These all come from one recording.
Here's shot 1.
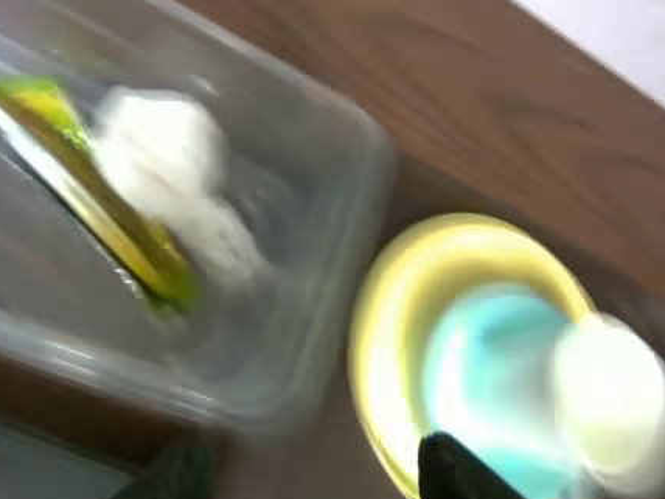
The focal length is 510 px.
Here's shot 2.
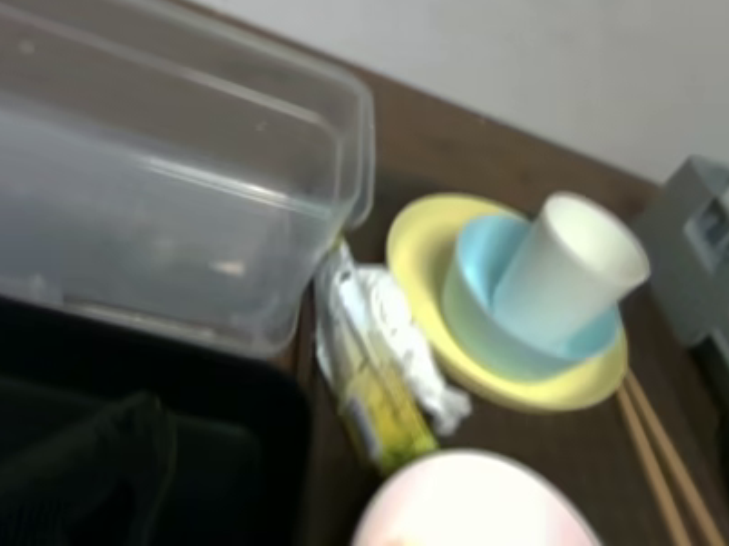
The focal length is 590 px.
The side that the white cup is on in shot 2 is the right.
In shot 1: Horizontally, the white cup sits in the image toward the right.
